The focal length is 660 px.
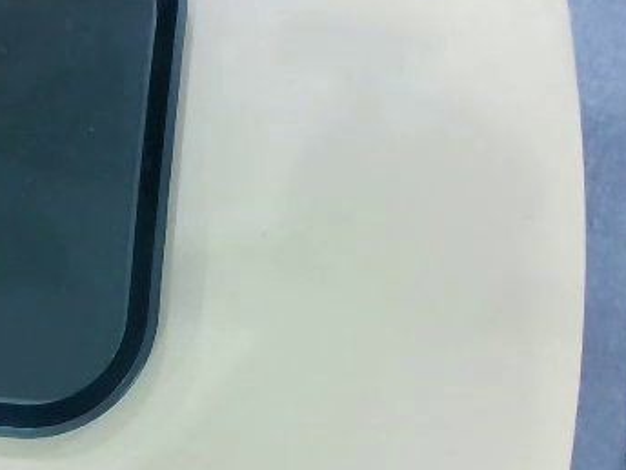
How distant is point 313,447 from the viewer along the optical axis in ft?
1.01

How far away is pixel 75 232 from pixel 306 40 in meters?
0.16

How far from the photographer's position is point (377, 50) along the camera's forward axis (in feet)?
1.16

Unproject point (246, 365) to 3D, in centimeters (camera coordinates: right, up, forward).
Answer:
(-3.1, -6.2, 30.7)

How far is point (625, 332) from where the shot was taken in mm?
1392

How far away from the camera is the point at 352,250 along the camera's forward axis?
13.00 inches

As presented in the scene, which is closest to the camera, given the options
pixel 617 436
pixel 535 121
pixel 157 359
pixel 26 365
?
pixel 26 365

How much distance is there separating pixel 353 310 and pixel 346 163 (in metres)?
0.07

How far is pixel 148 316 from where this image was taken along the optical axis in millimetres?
285

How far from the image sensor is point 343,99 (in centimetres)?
34.3

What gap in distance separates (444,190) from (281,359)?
0.13 m

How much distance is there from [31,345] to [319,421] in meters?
0.14

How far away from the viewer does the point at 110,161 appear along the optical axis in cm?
30.2

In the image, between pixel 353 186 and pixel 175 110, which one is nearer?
pixel 175 110

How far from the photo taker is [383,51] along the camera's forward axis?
35.4 centimetres

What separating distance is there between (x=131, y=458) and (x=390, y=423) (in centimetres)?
12.9

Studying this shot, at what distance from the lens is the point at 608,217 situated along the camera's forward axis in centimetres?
142.0

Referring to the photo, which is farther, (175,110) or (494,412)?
(494,412)

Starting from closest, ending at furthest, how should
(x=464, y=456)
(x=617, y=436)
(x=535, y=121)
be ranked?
(x=464, y=456) → (x=535, y=121) → (x=617, y=436)

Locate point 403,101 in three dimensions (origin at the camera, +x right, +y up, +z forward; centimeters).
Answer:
(5.0, 7.3, 35.2)

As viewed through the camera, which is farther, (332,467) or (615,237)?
(615,237)

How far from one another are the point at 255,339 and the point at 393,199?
4.02 inches

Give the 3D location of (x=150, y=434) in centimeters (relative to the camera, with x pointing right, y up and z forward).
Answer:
(-7.5, -9.3, 29.0)
